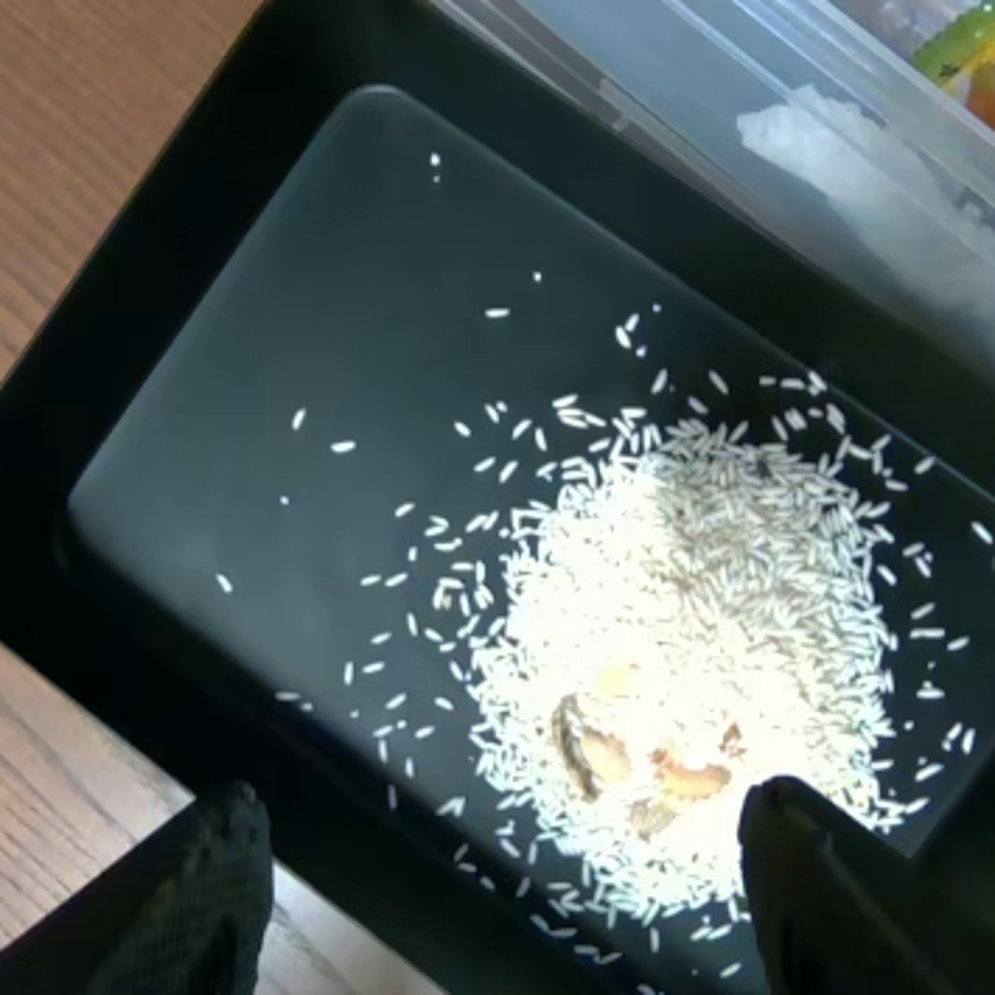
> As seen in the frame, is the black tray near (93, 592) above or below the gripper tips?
above
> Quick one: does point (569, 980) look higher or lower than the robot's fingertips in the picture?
lower
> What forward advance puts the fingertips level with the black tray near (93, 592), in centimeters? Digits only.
15.4
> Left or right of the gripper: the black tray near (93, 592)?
left
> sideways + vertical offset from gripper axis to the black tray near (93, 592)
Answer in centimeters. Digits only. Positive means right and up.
[-11.6, -6.6]
